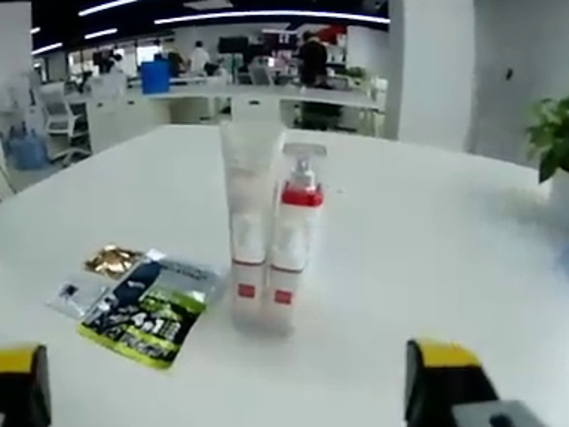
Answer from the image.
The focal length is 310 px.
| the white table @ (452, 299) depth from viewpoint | 34.0cm. |
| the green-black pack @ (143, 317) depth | 28.2cm. |
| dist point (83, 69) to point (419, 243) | 617.0cm. |
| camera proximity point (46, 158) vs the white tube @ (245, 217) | The white tube @ (245, 217). |
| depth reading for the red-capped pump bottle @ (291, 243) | 24.5cm. |
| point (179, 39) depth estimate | 523.8cm. |
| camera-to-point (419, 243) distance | 45.7cm. |
